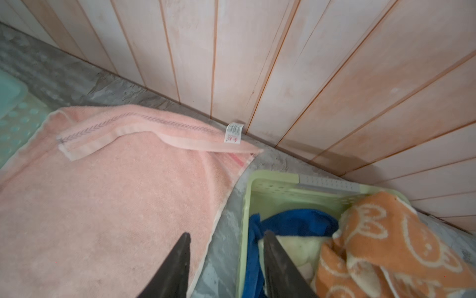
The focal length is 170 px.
Of the pink towel at <103, 197> and the blue towel at <300, 221>, which would the gripper's fingertips have to travel a shorter distance to reach?
[A] the pink towel [B] the blue towel
[B]
Hey, quick one: is the white label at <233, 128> or the orange towel at <384, 257> farther from the gripper's fingertips?
[A] the orange towel [B] the white label
[B]
